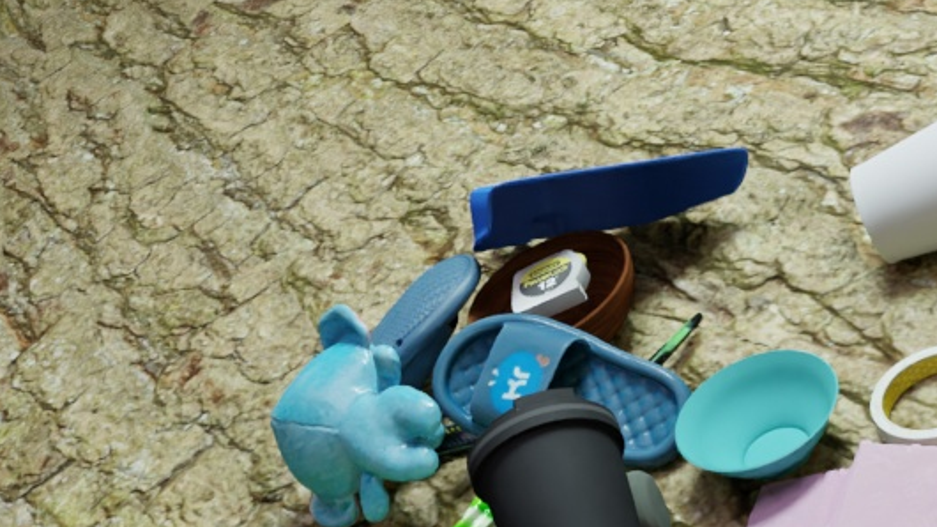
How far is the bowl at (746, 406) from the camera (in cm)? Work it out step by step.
Edges: (678, 414), (831, 414)
Real span parallel to the image plane ~ 10.9 cm
Apparent span = 831 - 678 = 153 px
Focal length ~ 1620 px
Distance from the camera = focal length * real span / apparent span = 1620 * 10.9 / 153 = 115.4 cm
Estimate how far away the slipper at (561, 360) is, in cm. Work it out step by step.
Edges: (432, 381), (689, 396)
Real span parallel to the image plane ~ 19.4 cm
Apparent span = sqrt((689 - 432)**2 + (396 - 381)**2) = 257 px
Distance from the camera = focal length * real span / apparent span = 1620 * 19.4 / 257 = 122.3 cm
